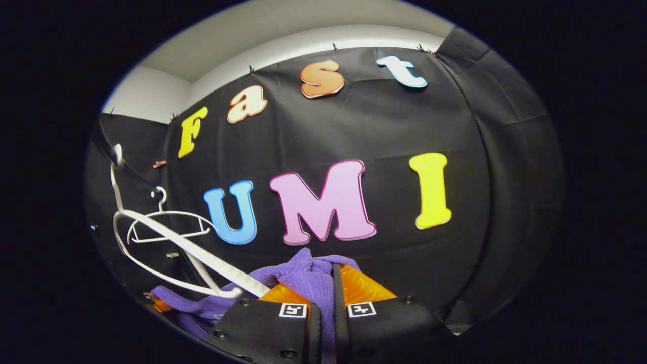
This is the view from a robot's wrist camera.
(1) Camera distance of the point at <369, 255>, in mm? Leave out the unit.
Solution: 486
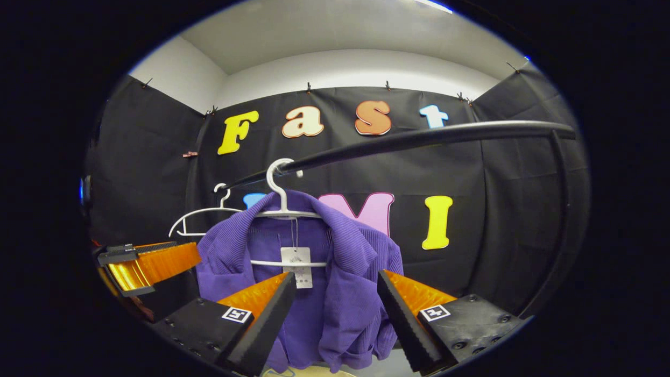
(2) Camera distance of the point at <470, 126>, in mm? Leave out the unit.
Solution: 104
